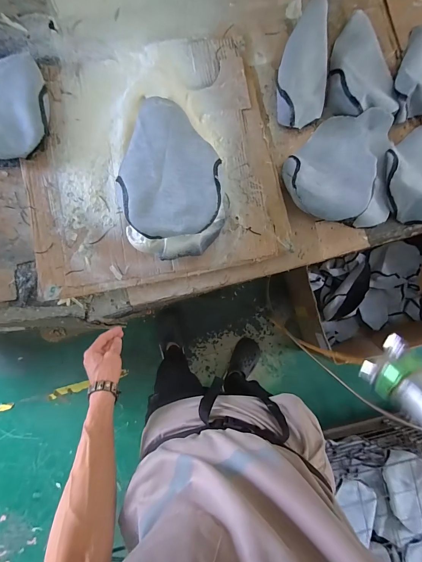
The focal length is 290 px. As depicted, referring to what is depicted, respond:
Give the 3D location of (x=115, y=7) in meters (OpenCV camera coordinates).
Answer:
(-0.234, -0.672, 0.704)

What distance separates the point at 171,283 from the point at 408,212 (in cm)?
61.2

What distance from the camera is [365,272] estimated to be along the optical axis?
4.426ft

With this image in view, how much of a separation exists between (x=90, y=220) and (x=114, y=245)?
8.0cm

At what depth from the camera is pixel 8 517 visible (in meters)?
1.364

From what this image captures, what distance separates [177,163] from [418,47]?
770 mm

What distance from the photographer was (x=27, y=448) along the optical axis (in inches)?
53.98

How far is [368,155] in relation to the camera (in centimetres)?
69.3

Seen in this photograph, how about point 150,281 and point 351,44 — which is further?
point 351,44

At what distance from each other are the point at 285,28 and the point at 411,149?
0.457 m

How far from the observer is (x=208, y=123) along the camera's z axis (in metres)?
0.682

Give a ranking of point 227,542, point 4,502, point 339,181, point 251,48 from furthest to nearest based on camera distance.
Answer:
1. point 4,502
2. point 251,48
3. point 339,181
4. point 227,542

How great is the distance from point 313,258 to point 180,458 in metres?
0.525

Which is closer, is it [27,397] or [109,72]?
[109,72]

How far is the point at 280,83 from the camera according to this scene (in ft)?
2.185

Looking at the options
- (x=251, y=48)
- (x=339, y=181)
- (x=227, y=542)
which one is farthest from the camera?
(x=251, y=48)

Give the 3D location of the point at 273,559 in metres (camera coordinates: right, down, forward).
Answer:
(0.052, 0.232, 0.239)

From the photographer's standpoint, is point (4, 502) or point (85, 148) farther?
point (4, 502)

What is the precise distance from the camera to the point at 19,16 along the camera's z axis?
69.3 cm

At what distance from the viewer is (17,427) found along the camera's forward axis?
1.391 metres

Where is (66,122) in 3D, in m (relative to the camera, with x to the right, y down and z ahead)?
(-0.343, -0.375, 0.679)

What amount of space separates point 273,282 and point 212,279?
2.936 feet

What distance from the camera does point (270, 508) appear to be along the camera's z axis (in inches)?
12.42
